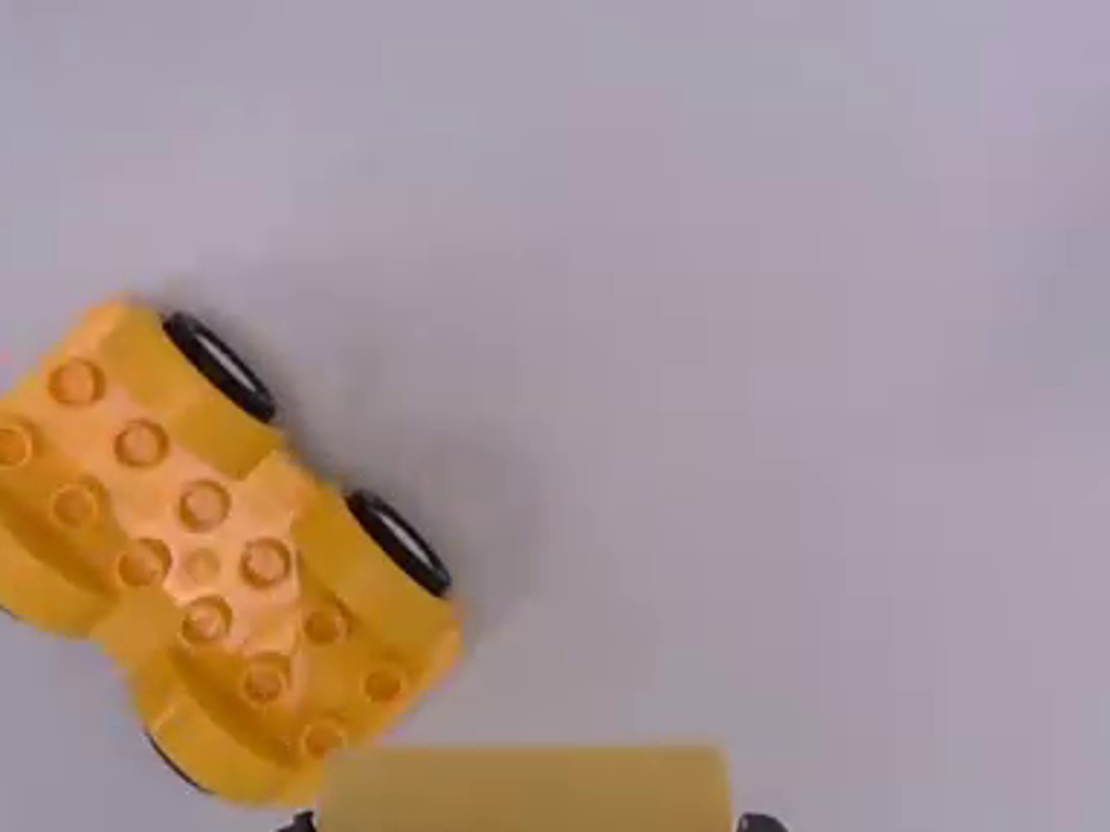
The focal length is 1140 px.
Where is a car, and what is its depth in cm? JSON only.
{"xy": [131, 508], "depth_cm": 20.3}
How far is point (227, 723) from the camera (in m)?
0.210
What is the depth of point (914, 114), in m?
0.229
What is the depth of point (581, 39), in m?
0.222
